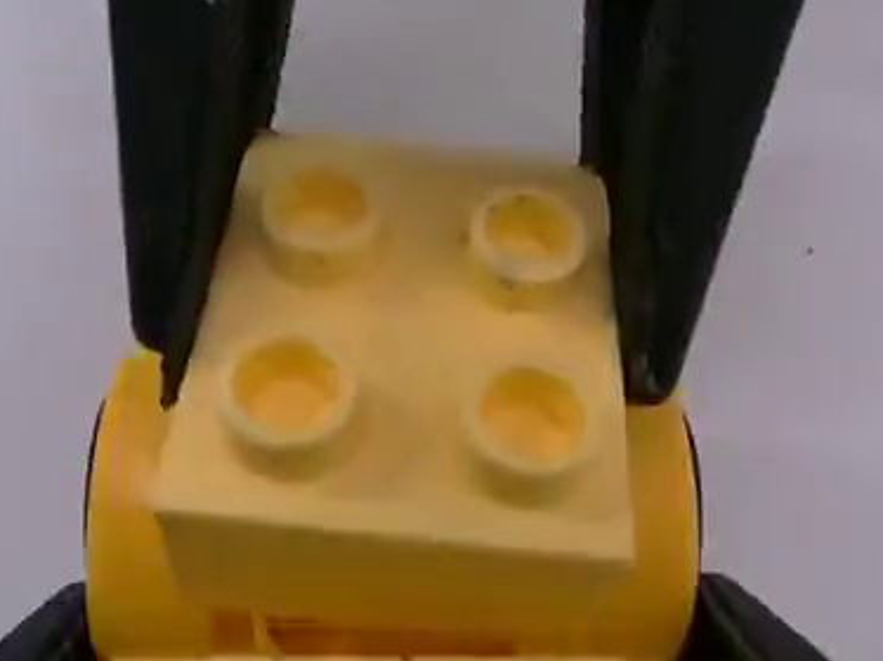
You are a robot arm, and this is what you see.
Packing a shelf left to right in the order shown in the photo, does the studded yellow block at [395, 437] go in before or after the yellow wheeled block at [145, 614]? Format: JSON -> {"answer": "after"}
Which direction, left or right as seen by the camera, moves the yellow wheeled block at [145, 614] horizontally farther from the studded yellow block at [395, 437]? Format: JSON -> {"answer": "left"}
